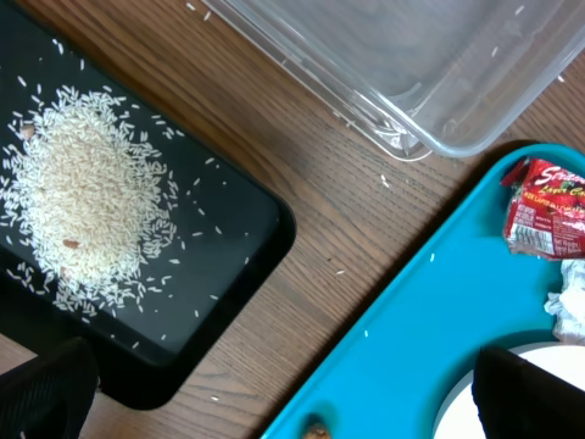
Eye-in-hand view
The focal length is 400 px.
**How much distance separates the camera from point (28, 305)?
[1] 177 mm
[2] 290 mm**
[2]

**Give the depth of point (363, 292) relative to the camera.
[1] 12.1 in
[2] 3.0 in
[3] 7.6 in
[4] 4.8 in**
[1]

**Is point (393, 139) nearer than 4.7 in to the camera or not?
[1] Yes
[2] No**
[2]

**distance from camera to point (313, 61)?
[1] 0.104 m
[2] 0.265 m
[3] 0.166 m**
[2]

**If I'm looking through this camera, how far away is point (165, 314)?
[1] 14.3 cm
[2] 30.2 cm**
[2]

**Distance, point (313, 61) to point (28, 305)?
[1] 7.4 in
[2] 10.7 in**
[2]

